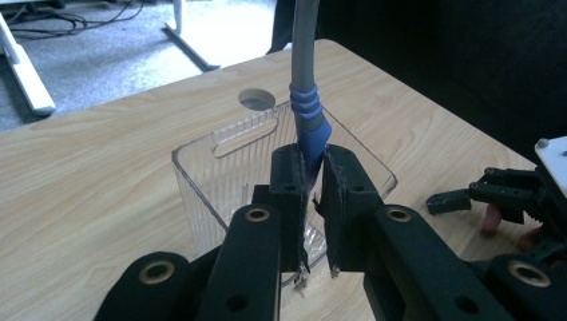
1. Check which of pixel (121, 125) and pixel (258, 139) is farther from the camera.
Pixel (121, 125)
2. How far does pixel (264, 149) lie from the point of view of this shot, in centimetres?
21.6 centimetres
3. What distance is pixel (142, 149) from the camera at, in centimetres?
30.0 centimetres
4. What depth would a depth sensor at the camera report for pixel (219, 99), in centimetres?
37.8 centimetres
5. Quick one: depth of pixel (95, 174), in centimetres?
27.0 centimetres
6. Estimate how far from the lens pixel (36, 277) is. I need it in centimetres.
20.6 centimetres
